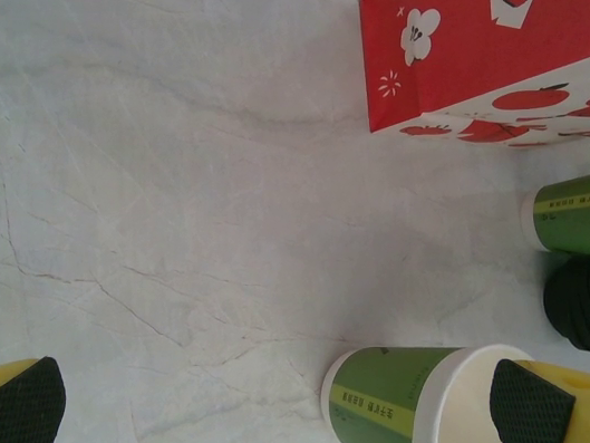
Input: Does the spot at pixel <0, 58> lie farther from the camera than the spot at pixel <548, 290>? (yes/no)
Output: No.
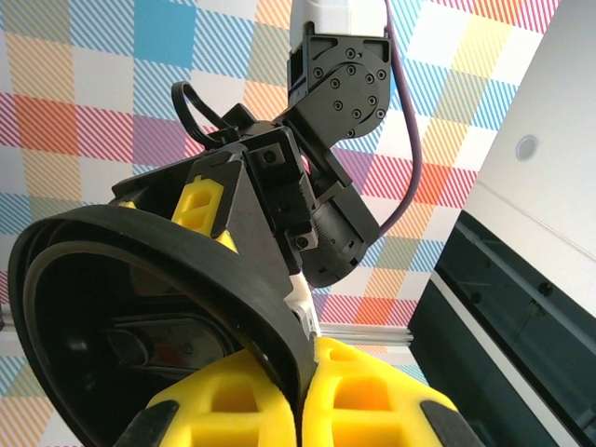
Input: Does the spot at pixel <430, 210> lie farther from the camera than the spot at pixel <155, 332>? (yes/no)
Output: Yes.
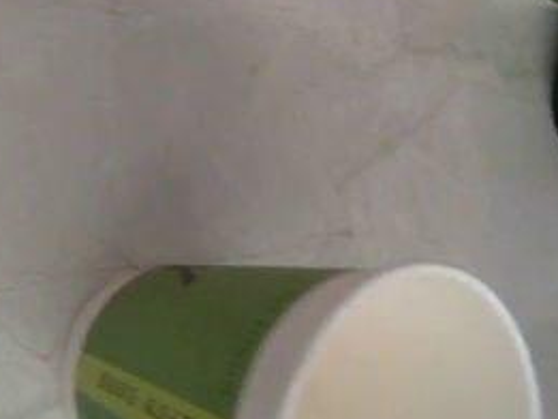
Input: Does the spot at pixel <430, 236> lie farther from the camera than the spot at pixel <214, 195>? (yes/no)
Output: Yes.
